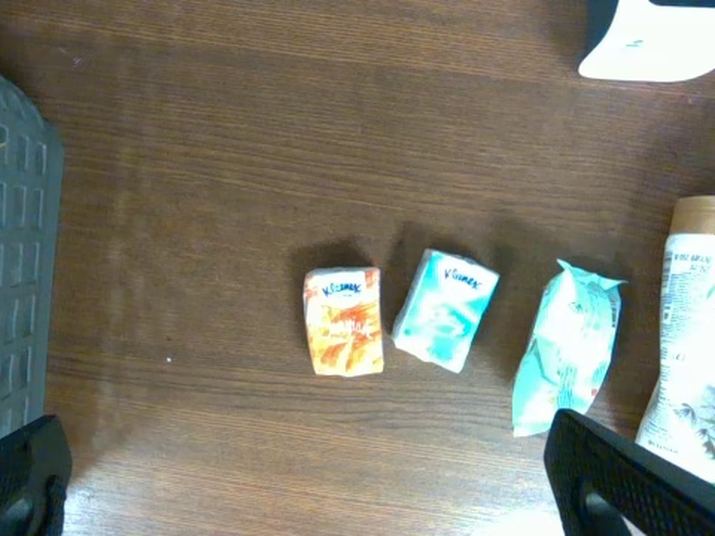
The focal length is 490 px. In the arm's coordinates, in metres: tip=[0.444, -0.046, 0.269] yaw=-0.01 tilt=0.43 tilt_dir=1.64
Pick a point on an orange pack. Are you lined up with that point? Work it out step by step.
Orange pack: pixel (341, 289)
Going straight down, the gripper lands at: (324, 307)
Gap right in the picture ~ 0.013 m
Gap up in the picture ~ 0.014 m
Picture right, in the arm's axes = (cos(yaw), sin(yaw)) = (cos(-0.01), sin(-0.01)) = (1.000, -0.010)
Picture up, in the arm's axes = (-sin(yaw), cos(yaw)) = (0.010, 1.000)
Move = gap right * picture right + gap up * picture up = 0.013 * (1.000, -0.010) + 0.014 * (0.010, 1.000) = (0.013, 0.014) m
Goal = tip + move = (0.444, -0.046) + (0.013, 0.014) = (0.457, -0.032) m
Length of the move = sqrt(0.013**2 + 0.014**2) = 0.019 m
Lined up (within 0.02 m)? 0.019 < 0.02, so yes
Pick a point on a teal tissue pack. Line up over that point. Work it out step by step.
Teal tissue pack: pixel (453, 283)
Going straight down, the gripper lands at: (324, 307)
Gap right in the picture ~ 0.091 m
Gap up in the picture ~ 0.019 m
Picture right, in the arm's axes = (cos(yaw), sin(yaw)) = (cos(-0.01), sin(-0.01)) = (1.000, -0.010)
Picture up, in the arm's axes = (-sin(yaw), cos(yaw)) = (0.010, 1.000)
Move = gap right * picture right + gap up * picture up = 0.091 * (1.000, -0.010) + 0.019 * (0.010, 1.000) = (0.091, 0.018) m
Goal = tip + move = (0.444, -0.046) + (0.091, 0.018) = (0.535, -0.028) m
Length of the move = sqrt(0.091**2 + 0.018**2) = 0.093 m
Lined up already (within 0.02 m)? 0.093 >= 0.02, so no
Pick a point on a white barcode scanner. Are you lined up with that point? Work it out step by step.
White barcode scanner: pixel (659, 39)
Going straight down, the gripper lands at: (324, 307)
Gap right in the picture ~ 0.210 m
Gap up in the picture ~ 0.176 m
Picture right, in the arm's axes = (cos(yaw), sin(yaw)) = (cos(-0.01), sin(-0.01)) = (1.000, -0.010)
Picture up, in the arm's axes = (-sin(yaw), cos(yaw)) = (0.010, 1.000)
Move = gap right * picture right + gap up * picture up = 0.210 * (1.000, -0.010) + 0.176 * (0.010, 1.000) = (0.212, 0.174) m
Goal = tip + move = (0.444, -0.046) + (0.212, 0.174) = (0.656, 0.128) m
Length of the move = sqrt(0.212**2 + 0.174**2) = 0.274 m
Lined up (within 0.02 m)? 0.274 >= 0.02, so no
